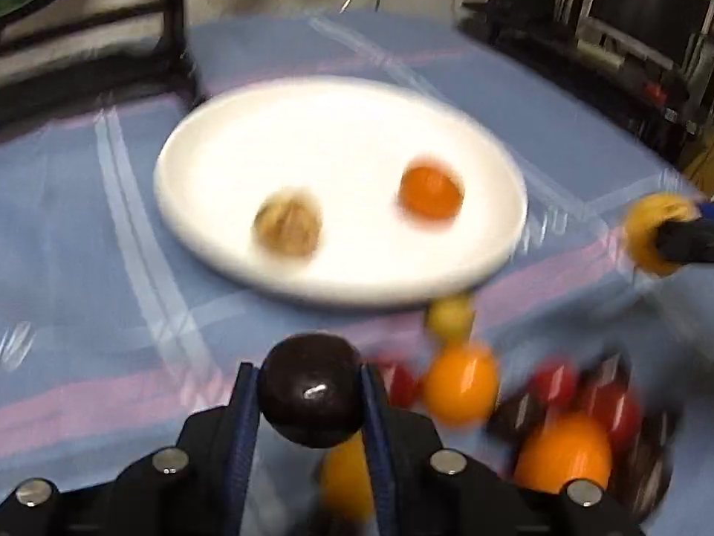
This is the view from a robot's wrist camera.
<question>Which side of the small dark shiny round fruit seen at 308,382, left or right, should a spoon go if it must sit between the small dark shiny round fruit seen at 308,382 and the bright orange round fruit seen at 428,194 in the picture?</question>
<answer>right</answer>
<question>After rotating the image 180 degrees, is the bright orange round fruit seen at 428,194 on the left or right of the small dark shiny round fruit seen at 308,382?</question>
<answer>left</answer>
<question>For an observer way out past the small dark shiny round fruit seen at 308,382 and the bright orange round fruit seen at 428,194, facing the camera, which would be the background object, the small dark shiny round fruit seen at 308,382 or the bright orange round fruit seen at 428,194?</question>
<answer>the small dark shiny round fruit</answer>
